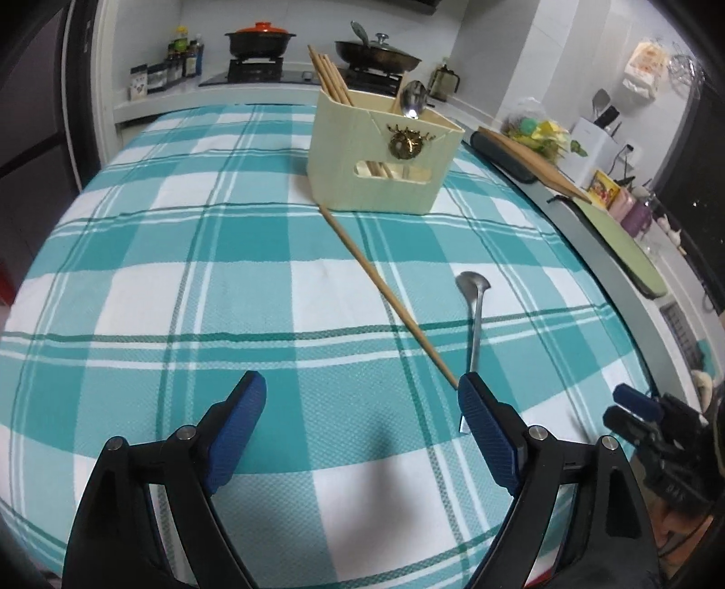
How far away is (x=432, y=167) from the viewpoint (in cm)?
29.2

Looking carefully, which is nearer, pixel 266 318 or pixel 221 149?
pixel 266 318

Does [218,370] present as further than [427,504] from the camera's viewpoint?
Yes

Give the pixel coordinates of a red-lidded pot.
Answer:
(260,38)

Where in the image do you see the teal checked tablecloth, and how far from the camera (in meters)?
(181, 281), 0.203 meters

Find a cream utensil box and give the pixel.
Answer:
[385,150]

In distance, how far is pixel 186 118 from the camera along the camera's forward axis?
1.513 feet

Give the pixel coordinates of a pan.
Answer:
(375,52)

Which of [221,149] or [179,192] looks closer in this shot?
[179,192]

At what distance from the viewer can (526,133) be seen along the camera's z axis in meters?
0.713

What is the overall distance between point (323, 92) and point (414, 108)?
0.137 meters

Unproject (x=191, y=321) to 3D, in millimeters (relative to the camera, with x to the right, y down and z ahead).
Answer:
(-127, 16, 184)

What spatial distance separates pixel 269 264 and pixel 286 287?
3.1 cm

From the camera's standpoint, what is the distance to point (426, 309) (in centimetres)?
24.4

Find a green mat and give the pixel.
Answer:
(621, 239)

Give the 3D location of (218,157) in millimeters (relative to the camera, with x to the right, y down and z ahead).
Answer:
(-217, -218, 349)

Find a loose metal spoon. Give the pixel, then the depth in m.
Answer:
(477,311), 0.248 m

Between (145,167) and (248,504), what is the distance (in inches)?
18.28

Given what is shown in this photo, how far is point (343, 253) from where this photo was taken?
0.266m

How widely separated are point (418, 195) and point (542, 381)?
25.2 centimetres

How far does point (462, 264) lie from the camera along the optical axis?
30.2 cm

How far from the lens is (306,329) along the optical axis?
20.4cm

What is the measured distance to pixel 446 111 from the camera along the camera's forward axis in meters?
0.776
